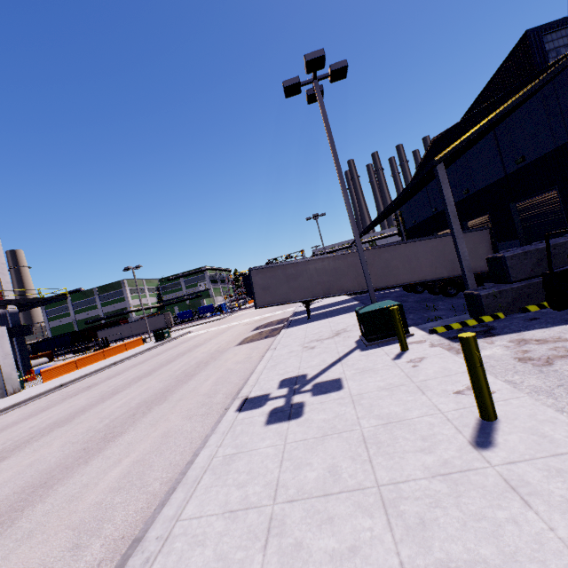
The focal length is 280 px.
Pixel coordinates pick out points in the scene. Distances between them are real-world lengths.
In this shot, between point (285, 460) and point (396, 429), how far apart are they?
172 centimetres

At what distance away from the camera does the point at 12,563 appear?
12.9ft

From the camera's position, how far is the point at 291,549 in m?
2.75

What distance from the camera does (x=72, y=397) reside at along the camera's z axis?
14.9 metres

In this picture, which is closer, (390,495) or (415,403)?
(390,495)

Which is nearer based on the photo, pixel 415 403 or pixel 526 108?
pixel 415 403

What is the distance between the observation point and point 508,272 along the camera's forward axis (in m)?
8.98

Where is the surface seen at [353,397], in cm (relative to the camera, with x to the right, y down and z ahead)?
(139, 226, 567)

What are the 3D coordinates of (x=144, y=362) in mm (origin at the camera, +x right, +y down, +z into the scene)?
(-10274, 5773, 20875)

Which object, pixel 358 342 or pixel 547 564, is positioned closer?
pixel 547 564

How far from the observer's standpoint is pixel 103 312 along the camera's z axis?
74188 millimetres

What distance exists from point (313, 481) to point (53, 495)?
5.38 m

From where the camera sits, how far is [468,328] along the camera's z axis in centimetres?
855

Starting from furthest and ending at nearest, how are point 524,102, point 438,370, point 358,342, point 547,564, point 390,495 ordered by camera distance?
point 524,102 → point 358,342 → point 438,370 → point 390,495 → point 547,564

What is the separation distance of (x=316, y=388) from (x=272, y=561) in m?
4.05

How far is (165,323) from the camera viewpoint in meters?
55.5

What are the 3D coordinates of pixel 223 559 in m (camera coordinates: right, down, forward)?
(-0.61, 2.76, 2.84)

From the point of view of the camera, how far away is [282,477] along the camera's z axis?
3824 mm

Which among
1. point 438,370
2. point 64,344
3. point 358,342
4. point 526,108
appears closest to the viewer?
point 438,370

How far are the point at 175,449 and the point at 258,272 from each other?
45.4 feet

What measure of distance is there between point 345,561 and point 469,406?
2969 millimetres

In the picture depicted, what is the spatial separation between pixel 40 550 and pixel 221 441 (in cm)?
275

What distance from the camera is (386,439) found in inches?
160
